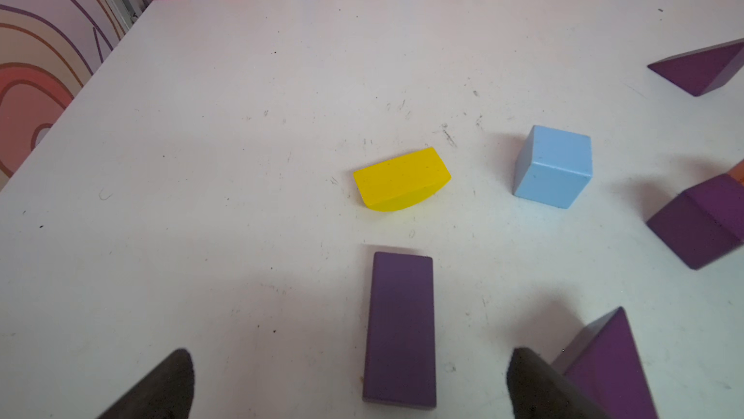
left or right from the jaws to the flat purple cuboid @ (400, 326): right
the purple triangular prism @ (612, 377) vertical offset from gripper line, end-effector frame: 2.3 centimeters down
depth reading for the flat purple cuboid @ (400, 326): 14.5 centimeters
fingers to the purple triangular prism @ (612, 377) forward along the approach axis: 1.3 centimeters
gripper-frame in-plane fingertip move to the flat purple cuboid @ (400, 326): 2.3 centimeters right, 3.0 centimeters down
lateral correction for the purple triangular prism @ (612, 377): right
